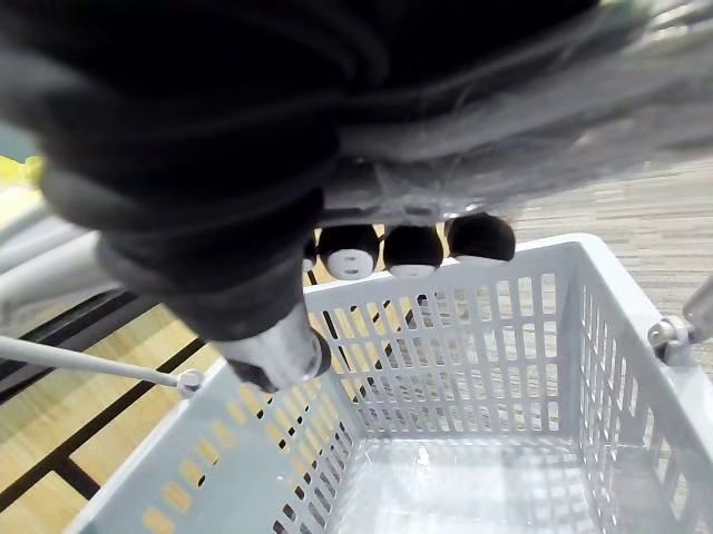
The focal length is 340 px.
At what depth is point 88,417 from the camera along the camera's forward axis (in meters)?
0.43

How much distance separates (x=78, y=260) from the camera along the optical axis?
71mm

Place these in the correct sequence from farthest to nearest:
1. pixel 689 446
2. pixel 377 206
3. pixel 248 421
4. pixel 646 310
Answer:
pixel 248 421
pixel 646 310
pixel 689 446
pixel 377 206

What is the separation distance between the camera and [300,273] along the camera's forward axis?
7.3cm

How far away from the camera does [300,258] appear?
7.0 cm

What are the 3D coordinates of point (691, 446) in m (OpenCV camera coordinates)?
(0.117, 0.057, 0.110)

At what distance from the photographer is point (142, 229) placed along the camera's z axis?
5.4cm

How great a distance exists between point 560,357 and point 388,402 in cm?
16.8

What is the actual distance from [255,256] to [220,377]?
21.5cm

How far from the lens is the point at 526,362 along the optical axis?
0.935 feet

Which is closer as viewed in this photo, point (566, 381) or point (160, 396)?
point (566, 381)

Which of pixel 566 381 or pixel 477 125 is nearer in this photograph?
pixel 477 125

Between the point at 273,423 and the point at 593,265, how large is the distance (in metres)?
0.26

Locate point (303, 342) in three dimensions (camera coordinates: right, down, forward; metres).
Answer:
(-0.012, 0.017, 0.090)

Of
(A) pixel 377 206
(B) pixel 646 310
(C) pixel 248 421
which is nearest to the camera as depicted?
(A) pixel 377 206

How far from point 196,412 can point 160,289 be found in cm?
19.7

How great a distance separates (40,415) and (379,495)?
392mm

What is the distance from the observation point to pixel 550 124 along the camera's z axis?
0.06 metres

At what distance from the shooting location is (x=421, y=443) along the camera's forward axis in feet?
1.17

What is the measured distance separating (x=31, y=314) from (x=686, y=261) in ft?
4.53

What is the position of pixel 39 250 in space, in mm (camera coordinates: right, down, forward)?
(-67, -6, 72)

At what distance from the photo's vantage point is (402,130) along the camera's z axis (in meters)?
0.06

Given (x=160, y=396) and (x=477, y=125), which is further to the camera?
(x=160, y=396)
